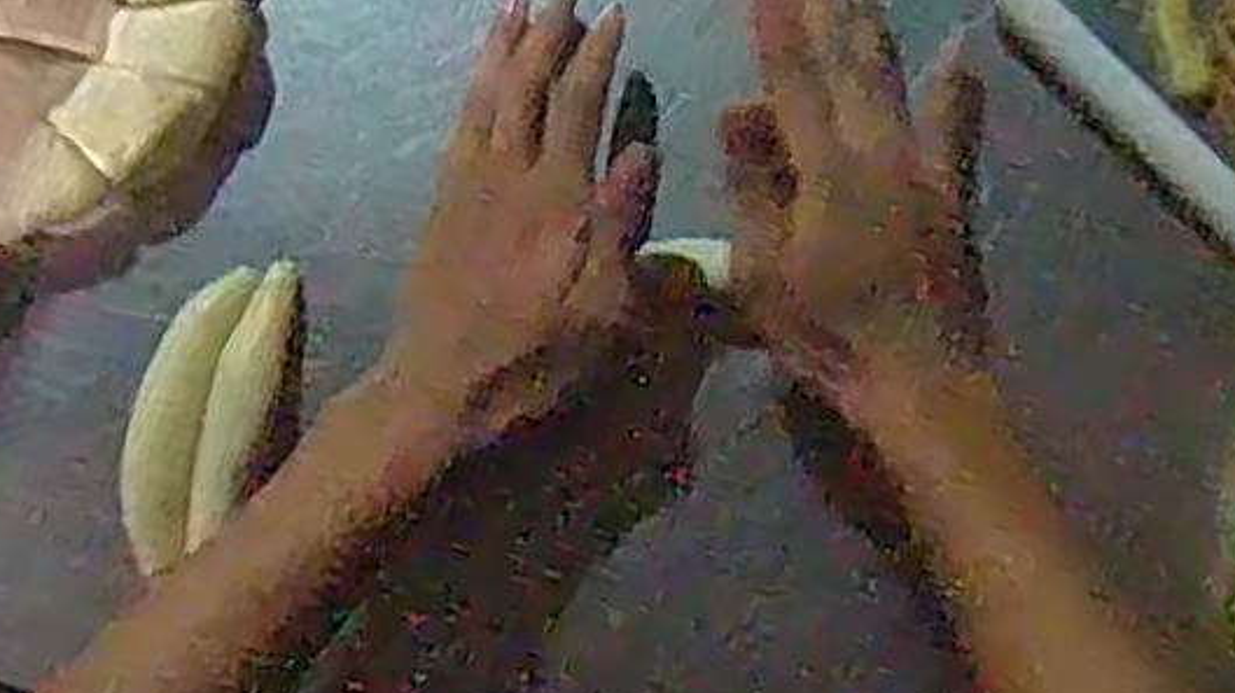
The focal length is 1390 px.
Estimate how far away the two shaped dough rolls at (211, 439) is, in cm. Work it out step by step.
Opposite edges: (292, 262), (137, 573)
Actual size: about 13.0 cm
Size in pixels = sqrt((292 - 137)^2 + (573 - 262)^2) = 347 px
Depth = focal length * actual size / size in pixels = 1390 * 13.0 / 347 = 52.1 cm
